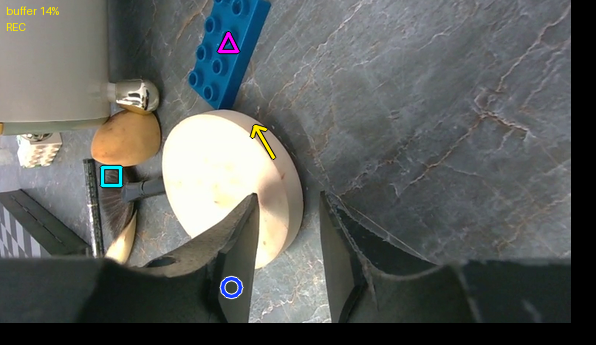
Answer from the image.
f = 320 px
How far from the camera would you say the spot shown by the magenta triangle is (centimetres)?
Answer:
The camera is 16.9 cm from the spot shown by the magenta triangle.
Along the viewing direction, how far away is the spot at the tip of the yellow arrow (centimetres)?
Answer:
15.6 cm from the camera.
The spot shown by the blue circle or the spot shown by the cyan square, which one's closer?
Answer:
The closer one is the spot shown by the blue circle.
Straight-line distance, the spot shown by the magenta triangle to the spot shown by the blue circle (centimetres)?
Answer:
I'd say 12.8 cm.
